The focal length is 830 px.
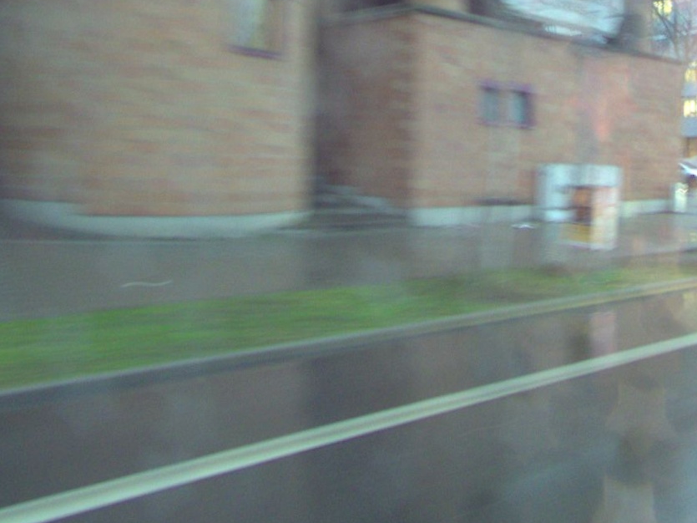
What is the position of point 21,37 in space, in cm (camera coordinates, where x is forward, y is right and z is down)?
(1373, -557, -366)

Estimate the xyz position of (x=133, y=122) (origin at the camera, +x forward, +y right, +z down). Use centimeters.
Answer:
(1337, -351, -219)

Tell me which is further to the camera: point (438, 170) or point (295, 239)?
point (438, 170)

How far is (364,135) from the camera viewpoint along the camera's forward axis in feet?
60.2

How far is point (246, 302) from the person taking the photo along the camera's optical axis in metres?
8.82

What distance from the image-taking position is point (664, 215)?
22.3 meters

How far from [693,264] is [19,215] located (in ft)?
36.4

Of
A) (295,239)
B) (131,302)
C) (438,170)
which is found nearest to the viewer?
(131,302)

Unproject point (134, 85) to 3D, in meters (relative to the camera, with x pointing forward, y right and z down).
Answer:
(13.30, -3.49, -2.76)

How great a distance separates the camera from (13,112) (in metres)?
14.0

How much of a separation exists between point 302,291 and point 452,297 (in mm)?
1733

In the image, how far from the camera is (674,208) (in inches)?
981

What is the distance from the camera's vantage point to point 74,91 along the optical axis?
13366mm

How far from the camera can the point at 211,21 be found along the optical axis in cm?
1355

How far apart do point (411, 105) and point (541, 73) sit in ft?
14.6

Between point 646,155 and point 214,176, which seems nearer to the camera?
point 214,176

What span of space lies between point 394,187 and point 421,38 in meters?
3.08

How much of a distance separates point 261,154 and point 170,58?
2280mm

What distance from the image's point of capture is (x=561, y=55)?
20425 millimetres

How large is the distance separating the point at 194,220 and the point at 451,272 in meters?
4.79

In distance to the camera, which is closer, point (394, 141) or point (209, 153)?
point (209, 153)

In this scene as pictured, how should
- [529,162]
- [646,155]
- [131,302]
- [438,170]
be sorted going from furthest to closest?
[646,155]
[529,162]
[438,170]
[131,302]

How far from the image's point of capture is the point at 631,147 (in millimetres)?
23108
